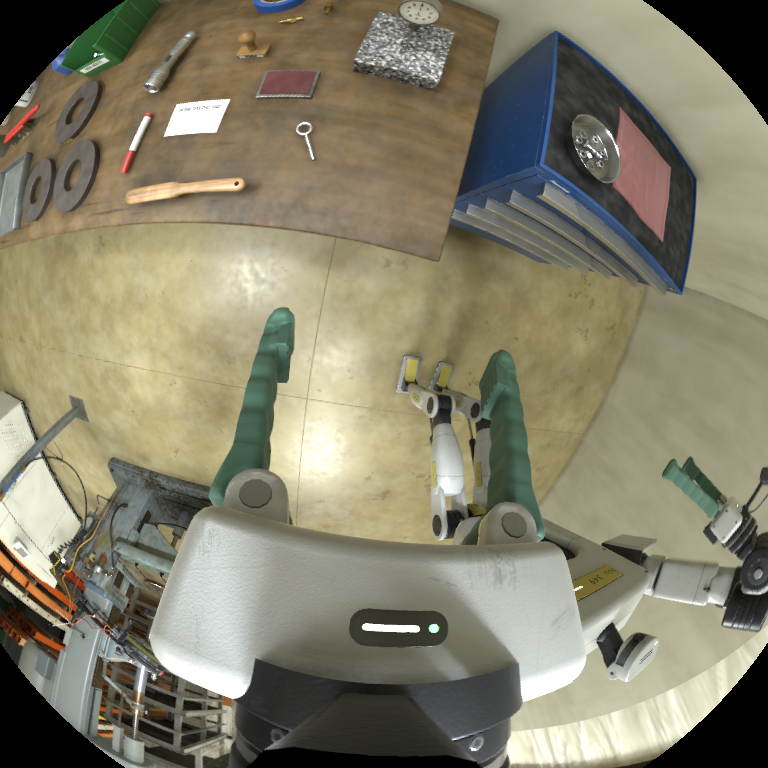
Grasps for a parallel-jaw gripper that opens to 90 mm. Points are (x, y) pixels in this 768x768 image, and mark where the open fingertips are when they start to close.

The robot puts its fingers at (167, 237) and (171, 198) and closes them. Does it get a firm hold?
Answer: No

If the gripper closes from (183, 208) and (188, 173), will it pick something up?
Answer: Yes

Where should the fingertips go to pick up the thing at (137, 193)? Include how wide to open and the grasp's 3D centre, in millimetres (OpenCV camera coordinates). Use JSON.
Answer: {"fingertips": [[183, 203], [187, 178]], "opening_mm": 50, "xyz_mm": [-352, -343, 321]}

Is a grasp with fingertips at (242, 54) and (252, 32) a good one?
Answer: Yes

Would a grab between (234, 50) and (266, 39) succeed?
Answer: Yes

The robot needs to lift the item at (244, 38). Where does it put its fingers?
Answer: [[236, 51], [260, 33]]

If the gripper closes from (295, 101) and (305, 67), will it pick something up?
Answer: Yes

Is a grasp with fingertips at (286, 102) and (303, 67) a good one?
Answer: Yes

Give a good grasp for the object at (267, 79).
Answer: [[279, 101], [291, 67]]

